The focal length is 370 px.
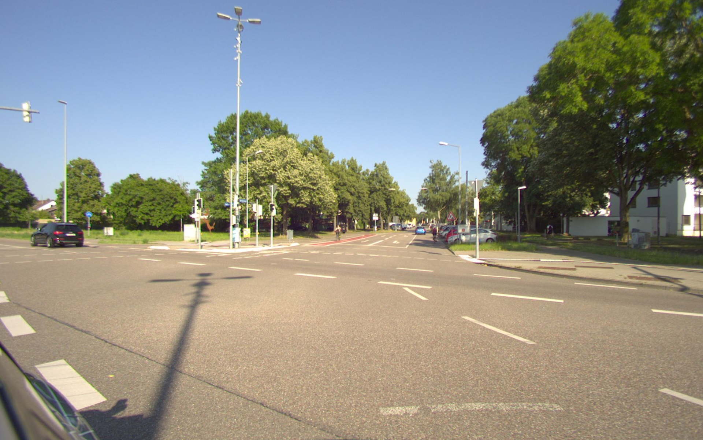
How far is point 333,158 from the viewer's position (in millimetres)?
53748

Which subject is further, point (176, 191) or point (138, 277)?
point (176, 191)

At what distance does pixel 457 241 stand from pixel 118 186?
205 ft

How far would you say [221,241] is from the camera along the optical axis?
3713cm

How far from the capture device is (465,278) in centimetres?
1120

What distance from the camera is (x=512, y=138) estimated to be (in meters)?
61.1

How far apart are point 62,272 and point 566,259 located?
20.7 metres

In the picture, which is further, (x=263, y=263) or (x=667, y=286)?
(x=263, y=263)

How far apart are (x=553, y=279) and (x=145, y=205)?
7028 cm

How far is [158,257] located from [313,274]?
34.3ft

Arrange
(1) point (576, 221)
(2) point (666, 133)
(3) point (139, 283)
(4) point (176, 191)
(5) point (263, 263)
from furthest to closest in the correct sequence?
1. (4) point (176, 191)
2. (1) point (576, 221)
3. (2) point (666, 133)
4. (5) point (263, 263)
5. (3) point (139, 283)

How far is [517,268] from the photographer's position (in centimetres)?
1403

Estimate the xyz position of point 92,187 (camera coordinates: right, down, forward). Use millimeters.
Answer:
(-52851, -6254, 76269)

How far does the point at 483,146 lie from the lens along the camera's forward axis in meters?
61.8

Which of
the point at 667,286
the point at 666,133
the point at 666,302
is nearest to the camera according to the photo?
the point at 666,302

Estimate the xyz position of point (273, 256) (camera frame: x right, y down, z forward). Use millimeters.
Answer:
(-3647, 1865, 18412)

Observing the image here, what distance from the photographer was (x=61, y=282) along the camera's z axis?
9306mm

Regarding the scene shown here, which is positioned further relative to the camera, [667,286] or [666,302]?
[667,286]

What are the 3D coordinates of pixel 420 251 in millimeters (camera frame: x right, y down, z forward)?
(5112, 2188, 24945)

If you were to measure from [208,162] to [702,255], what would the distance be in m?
63.4

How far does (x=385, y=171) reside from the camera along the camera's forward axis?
78097mm

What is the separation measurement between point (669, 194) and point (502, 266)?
61.2m

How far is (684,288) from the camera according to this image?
965 centimetres
